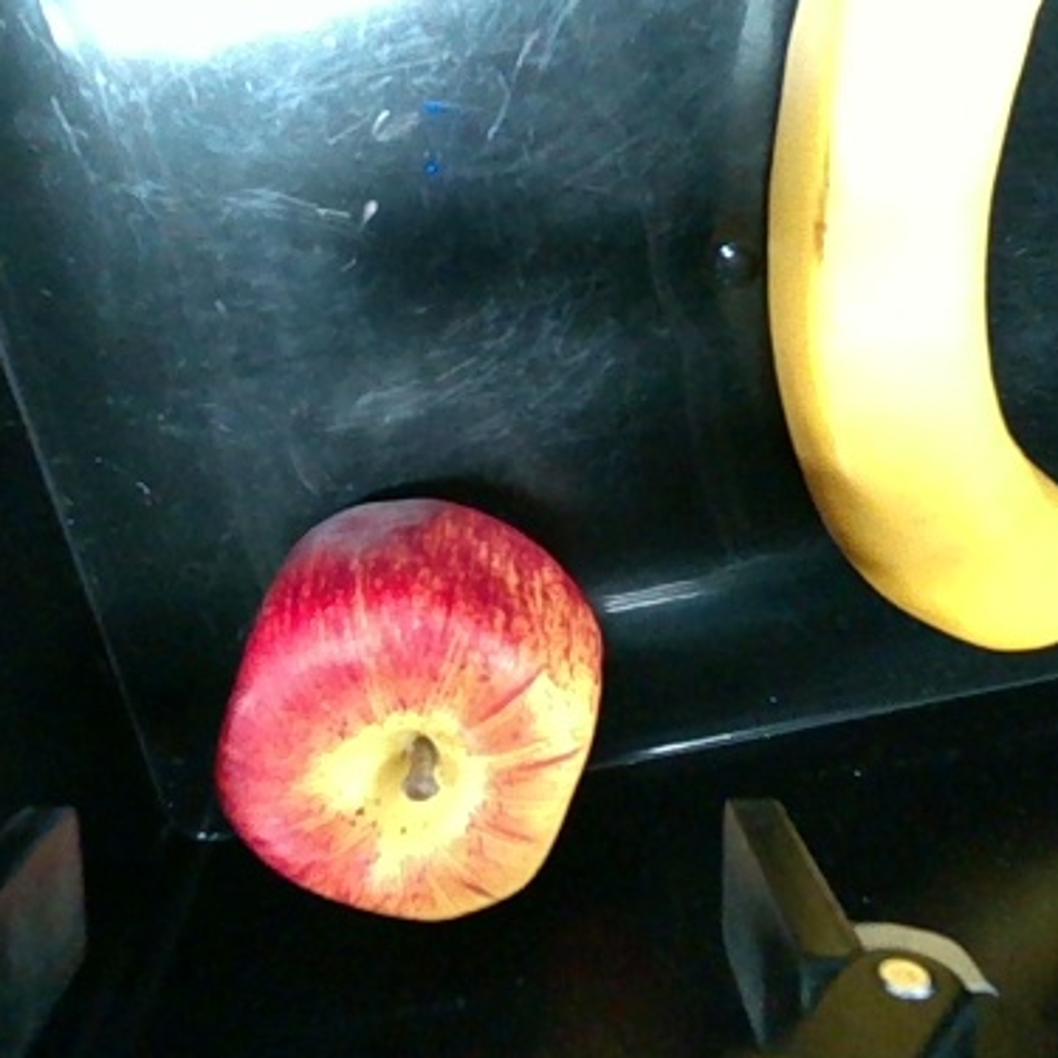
<question>How wide is the small red apple, so I know how far to open the claw?
A) 12.2 cm
B) 6.0 cm</question>
<answer>B)</answer>
<question>Quick check: how far is the small red apple seen at (413, 709) from the banana seen at (921, 235)?
A) 11.6 cm
B) 4.4 cm
C) 7.1 cm
D) 18.9 cm</question>
<answer>A)</answer>
<question>I'd like the distance from the camera to the small red apple.
A) 17.9 cm
B) 35.4 cm</question>
<answer>A)</answer>
